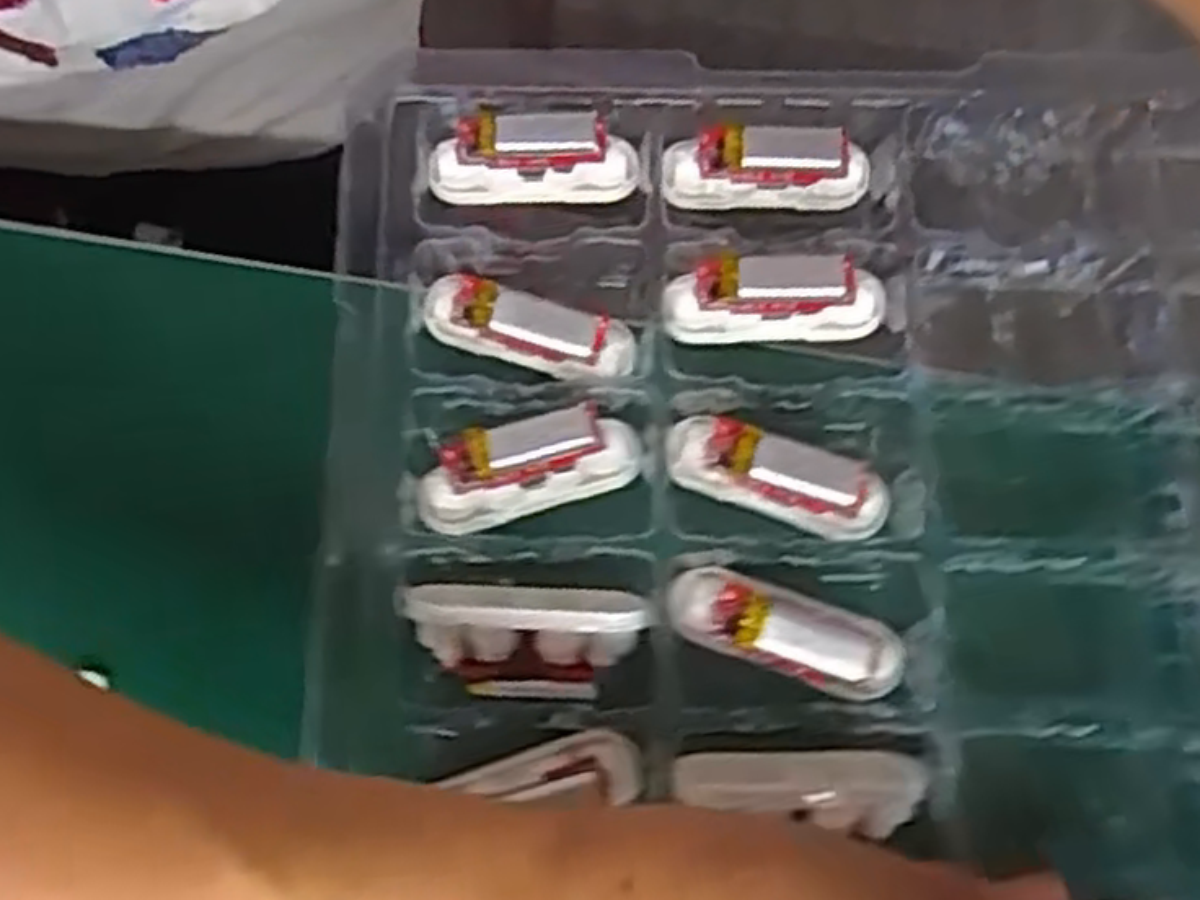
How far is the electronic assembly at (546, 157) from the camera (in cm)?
34.9
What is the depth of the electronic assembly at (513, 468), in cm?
32.2
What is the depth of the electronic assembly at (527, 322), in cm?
33.4
